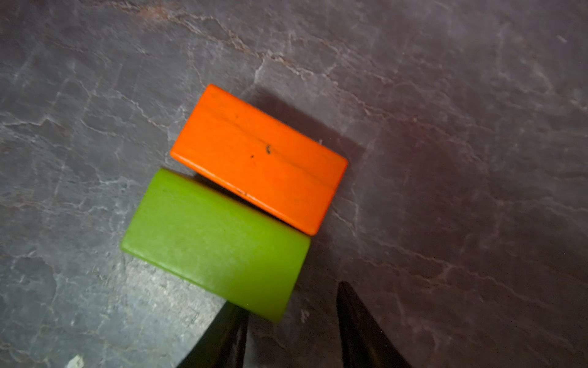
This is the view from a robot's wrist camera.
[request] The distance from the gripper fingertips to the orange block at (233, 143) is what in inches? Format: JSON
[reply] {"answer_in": 2.7}
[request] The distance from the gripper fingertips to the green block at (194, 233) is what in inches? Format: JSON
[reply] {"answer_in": 2.1}
